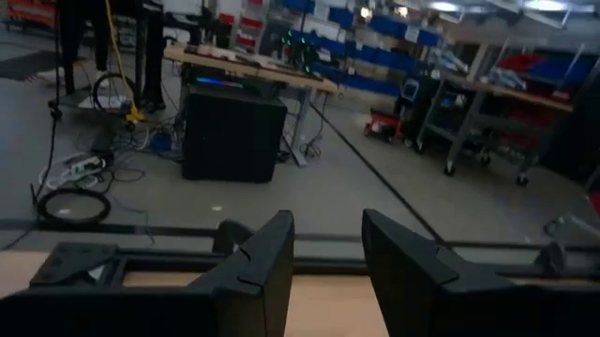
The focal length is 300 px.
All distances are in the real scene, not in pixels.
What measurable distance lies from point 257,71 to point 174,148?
0.82 metres

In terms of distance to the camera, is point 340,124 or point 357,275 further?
point 340,124

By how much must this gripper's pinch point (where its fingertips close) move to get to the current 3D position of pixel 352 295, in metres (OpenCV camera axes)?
(0.059, 0.153, 0.311)

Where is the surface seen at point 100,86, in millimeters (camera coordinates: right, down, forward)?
(-1481, -627, 2215)

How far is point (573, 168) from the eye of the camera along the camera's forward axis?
3738 mm

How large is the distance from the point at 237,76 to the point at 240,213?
1067 mm

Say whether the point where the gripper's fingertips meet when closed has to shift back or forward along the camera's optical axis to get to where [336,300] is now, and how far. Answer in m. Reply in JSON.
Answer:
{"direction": "forward", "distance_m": 0.297}

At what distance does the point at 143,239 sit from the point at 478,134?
11.968 feet

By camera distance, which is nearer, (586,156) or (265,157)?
(265,157)

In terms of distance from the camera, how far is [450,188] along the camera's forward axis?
118.64 inches

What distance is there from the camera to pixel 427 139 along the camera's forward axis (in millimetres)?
3824

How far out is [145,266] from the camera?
0.37 meters

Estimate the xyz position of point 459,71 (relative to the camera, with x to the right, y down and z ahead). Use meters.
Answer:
(1.851, -1.174, 3.534)

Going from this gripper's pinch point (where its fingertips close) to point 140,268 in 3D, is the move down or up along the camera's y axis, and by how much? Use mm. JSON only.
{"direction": "down", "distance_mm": 99}

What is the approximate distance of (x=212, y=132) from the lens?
186.4 cm

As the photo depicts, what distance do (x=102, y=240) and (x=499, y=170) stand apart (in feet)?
14.31

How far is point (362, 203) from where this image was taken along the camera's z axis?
7.540 ft

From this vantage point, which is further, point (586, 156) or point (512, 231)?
point (586, 156)

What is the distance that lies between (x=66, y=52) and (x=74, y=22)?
268 millimetres

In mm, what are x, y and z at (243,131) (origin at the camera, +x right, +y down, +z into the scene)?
(-370, -254, 1920)

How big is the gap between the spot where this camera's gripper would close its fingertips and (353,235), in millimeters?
1851

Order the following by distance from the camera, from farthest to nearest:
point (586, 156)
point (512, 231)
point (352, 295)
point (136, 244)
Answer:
1. point (586, 156)
2. point (512, 231)
3. point (136, 244)
4. point (352, 295)

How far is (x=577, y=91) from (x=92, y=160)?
507.7 centimetres

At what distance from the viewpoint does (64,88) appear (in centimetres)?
244.6

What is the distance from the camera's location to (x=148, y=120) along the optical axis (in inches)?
92.50

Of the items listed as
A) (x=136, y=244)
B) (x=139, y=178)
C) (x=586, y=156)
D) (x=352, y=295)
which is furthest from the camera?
(x=586, y=156)

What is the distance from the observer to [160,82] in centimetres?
257.8
